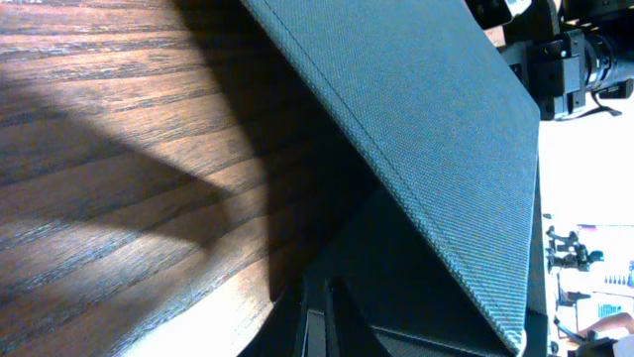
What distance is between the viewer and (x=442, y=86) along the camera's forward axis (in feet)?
0.38

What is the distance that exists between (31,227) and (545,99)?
318 mm

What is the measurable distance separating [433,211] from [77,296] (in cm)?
8.7

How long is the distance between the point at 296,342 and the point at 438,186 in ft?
0.17

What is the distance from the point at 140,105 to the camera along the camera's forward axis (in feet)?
0.29

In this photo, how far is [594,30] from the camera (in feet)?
0.93

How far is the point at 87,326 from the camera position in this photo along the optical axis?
0.250ft

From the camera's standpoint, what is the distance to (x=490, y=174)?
0.11 m

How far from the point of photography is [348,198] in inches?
6.79

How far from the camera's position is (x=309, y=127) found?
149 mm

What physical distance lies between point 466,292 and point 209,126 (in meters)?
0.09

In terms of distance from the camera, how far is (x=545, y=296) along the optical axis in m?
0.27

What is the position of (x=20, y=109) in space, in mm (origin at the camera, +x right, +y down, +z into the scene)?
(-64, -15, 68)

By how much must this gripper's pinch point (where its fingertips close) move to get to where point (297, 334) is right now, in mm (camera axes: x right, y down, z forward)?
(-3, -3, -32)

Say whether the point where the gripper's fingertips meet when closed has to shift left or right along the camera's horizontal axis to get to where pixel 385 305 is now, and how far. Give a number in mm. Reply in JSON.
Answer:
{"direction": "right", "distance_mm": 22}

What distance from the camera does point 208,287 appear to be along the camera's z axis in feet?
0.34

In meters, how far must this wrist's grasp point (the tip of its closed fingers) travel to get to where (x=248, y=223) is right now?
0.04

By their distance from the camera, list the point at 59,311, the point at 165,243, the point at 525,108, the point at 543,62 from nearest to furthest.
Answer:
the point at 59,311 → the point at 165,243 → the point at 525,108 → the point at 543,62

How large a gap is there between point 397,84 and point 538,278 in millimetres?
255

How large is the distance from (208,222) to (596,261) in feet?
7.94

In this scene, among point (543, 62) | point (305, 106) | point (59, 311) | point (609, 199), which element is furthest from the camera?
point (609, 199)

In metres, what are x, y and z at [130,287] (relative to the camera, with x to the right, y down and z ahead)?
(-0.050, 0.028, 0.084)

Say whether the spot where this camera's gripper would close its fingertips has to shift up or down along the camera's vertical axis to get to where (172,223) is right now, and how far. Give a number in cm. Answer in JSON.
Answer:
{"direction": "up", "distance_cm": 2.1}

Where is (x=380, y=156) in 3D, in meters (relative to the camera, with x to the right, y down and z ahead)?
(0.014, -0.005, 0.075)

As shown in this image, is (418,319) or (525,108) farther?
(525,108)

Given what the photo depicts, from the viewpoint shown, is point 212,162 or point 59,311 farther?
point 212,162

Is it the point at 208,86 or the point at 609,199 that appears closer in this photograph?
the point at 208,86
